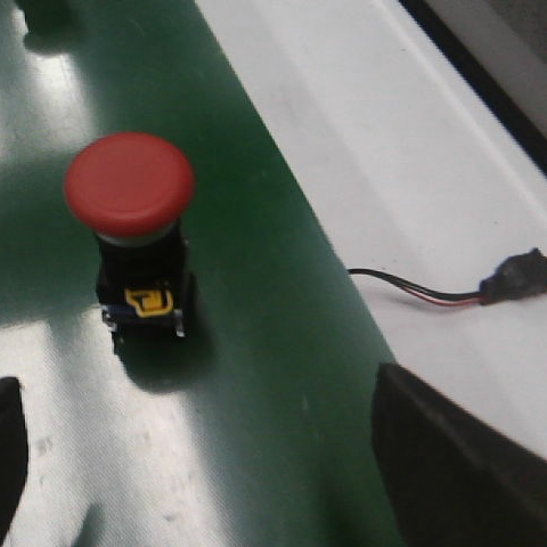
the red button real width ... 0.029 m
